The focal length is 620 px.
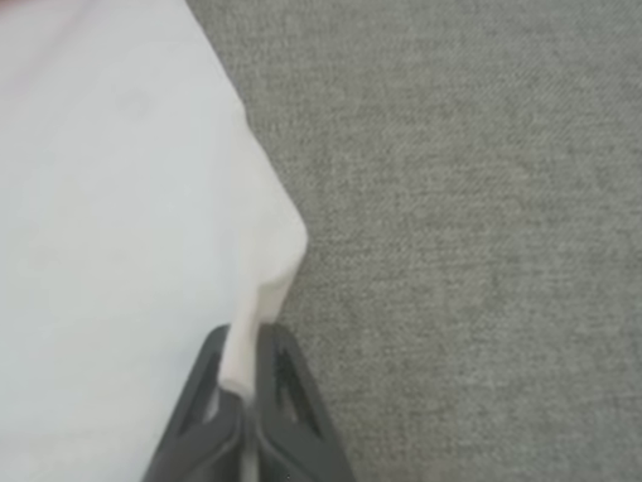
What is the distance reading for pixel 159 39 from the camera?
0.119m

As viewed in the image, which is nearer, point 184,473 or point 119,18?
point 184,473

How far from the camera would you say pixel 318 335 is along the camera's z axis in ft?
0.299

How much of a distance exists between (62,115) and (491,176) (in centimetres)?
7.7

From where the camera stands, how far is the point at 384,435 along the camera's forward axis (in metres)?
0.084

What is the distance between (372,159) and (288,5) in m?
0.042

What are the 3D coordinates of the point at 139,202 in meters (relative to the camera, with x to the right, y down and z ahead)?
(-0.031, -0.007, 0.103)

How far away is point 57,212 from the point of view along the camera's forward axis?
0.336ft

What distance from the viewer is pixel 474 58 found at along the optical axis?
0.120 m

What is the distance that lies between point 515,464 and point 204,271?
0.053 m

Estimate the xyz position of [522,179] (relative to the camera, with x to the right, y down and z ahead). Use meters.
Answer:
(0.033, -0.010, 0.106)

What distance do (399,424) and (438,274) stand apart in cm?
2.4

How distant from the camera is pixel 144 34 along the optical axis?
4.71 inches

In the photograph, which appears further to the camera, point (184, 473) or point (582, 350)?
point (582, 350)

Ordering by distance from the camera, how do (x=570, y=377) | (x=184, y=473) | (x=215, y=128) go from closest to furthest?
(x=184, y=473) < (x=570, y=377) < (x=215, y=128)

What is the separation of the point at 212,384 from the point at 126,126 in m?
0.052

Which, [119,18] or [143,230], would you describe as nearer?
[143,230]

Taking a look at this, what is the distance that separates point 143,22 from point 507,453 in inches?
3.96

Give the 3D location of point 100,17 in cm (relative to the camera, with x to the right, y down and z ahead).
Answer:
(-4.4, -4.4, 12.1)

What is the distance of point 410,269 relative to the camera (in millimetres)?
97

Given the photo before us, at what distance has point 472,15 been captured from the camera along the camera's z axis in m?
0.127

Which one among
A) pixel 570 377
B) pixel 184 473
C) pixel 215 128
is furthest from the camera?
pixel 215 128

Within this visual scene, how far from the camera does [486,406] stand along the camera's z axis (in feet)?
0.284
